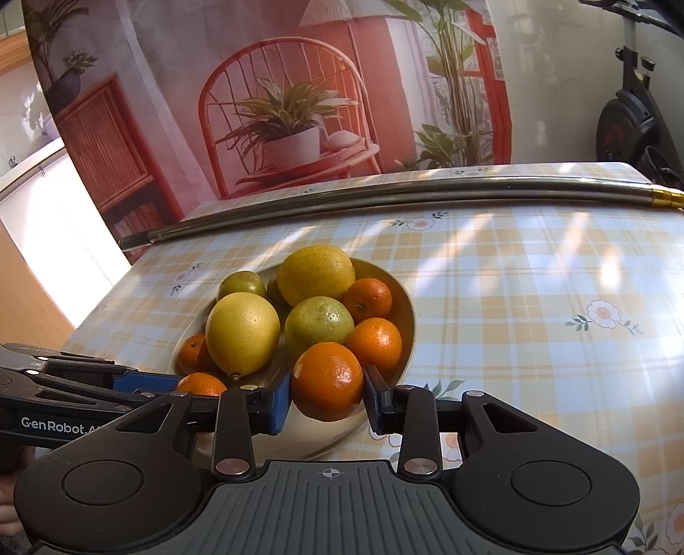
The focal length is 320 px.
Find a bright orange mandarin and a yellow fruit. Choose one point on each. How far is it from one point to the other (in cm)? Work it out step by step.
Bright orange mandarin: at (326, 388), depth ~ 12.0 cm
Yellow fruit: at (243, 326), depth ~ 20.9 cm
Offset in the image plane ~ 5.8 cm
Depth offset = 20.9 - 12.0 = 8.9 cm
Straight-line distance = sqrt(offset in the image plane**2 + depth offset**2) = sqrt(5.8**2 + 8.9**2) = 10.6 cm
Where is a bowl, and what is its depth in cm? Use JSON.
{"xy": [305, 438], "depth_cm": 17.9}
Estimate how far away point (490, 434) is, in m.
0.063
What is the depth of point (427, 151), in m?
0.810
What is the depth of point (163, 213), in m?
0.698
